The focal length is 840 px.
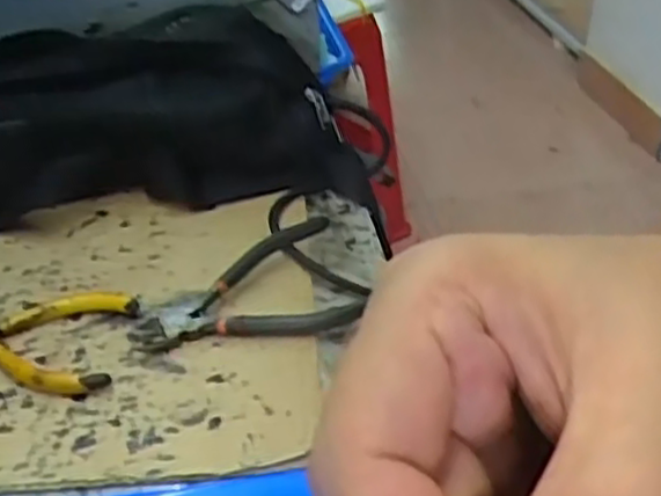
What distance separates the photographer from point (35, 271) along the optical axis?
485mm

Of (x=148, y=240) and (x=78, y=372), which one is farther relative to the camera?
(x=148, y=240)

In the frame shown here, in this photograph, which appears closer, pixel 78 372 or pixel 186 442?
pixel 186 442

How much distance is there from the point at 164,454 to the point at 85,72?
0.884 feet

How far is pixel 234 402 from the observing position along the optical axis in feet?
1.307

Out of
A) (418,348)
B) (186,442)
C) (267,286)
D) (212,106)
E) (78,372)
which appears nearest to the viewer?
(418,348)

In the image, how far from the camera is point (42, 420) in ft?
1.282

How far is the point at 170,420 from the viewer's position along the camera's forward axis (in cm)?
38.9

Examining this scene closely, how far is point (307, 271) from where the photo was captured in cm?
47.5

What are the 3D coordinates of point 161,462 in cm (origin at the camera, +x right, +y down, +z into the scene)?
(-7.4, 9.5, 36.9)

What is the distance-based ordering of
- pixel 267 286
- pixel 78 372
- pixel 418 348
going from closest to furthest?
pixel 418 348 → pixel 78 372 → pixel 267 286

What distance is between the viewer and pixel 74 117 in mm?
521

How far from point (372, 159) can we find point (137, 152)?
15.3 cm

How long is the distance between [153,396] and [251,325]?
0.063 meters

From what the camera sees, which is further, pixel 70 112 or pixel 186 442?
pixel 70 112

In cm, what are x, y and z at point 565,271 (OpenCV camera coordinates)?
(4.4, 0.4, 15.9)

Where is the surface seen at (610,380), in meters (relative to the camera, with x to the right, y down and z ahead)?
(0.048, 0.023, 0.146)

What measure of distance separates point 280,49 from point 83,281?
0.206m

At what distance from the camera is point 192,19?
21.05 inches

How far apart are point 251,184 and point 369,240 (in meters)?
0.098

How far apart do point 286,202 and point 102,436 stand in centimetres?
19.8

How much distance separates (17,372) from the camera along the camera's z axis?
1.346 ft

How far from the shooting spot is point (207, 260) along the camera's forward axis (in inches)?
19.62
